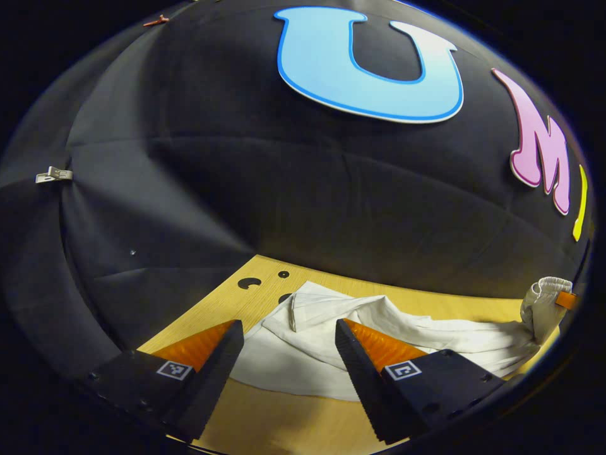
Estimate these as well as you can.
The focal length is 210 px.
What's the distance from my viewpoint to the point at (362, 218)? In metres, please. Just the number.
0.323
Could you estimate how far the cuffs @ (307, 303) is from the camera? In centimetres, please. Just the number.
30.7
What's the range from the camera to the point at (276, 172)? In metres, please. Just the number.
0.310
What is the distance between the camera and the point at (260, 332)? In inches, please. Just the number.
9.4
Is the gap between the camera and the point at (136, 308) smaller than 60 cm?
yep
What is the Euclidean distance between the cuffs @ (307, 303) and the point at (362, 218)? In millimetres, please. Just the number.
182
